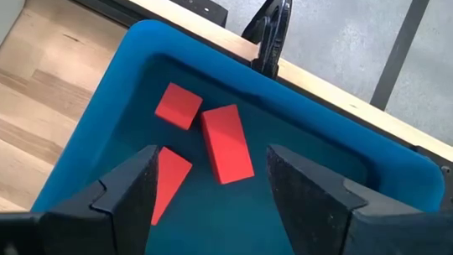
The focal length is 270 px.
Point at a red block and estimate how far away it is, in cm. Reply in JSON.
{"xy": [221, 120], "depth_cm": 22.5}
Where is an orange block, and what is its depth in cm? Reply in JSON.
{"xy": [174, 166], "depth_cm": 23.3}
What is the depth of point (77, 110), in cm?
25.1
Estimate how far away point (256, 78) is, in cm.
20.2
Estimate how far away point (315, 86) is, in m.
0.261
